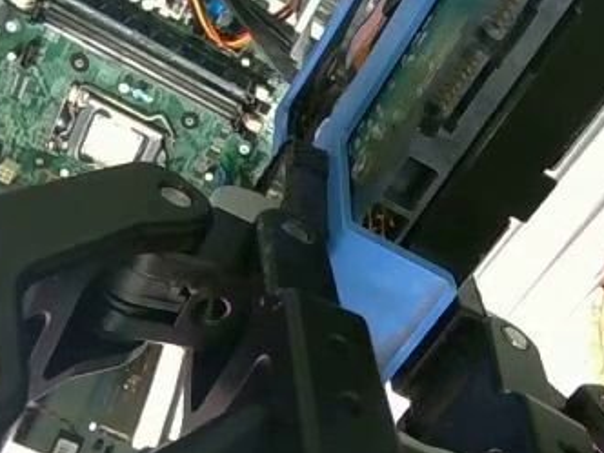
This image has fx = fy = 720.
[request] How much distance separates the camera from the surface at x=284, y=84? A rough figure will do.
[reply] 452mm.
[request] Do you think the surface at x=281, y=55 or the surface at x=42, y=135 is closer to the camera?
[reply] The nearer one is the surface at x=281, y=55.
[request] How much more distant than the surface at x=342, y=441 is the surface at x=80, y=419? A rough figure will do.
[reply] Something like 363mm.
